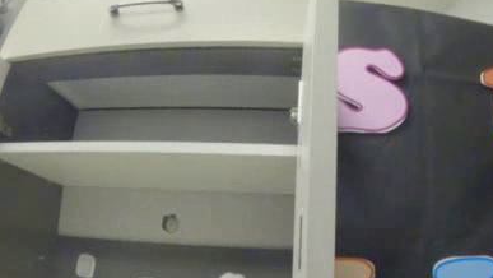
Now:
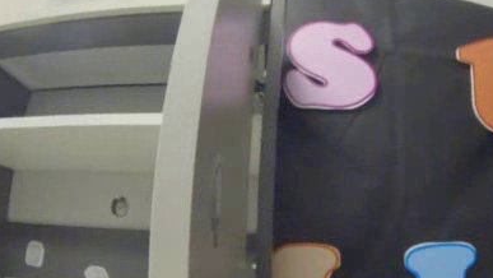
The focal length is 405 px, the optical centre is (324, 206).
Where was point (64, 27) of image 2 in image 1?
[122, 55]
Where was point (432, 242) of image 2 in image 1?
[458, 256]
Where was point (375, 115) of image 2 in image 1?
[406, 137]
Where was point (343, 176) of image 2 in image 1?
[377, 195]
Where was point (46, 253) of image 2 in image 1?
[97, 265]
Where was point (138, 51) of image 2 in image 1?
[190, 79]
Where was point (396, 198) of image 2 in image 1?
[426, 215]
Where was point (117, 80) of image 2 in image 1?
[163, 103]
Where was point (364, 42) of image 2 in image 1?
[396, 68]
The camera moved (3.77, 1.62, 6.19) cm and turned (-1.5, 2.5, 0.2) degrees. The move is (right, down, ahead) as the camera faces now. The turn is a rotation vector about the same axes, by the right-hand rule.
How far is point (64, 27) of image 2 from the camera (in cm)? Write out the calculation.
In image 1: (122, 55)
Lens distortion: too large to triangulate
Estimated depth ≈ 41.4 cm
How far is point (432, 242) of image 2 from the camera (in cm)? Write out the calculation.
In image 1: (458, 256)
Lens distortion: too large to triangulate
Estimated depth ≈ 77.1 cm
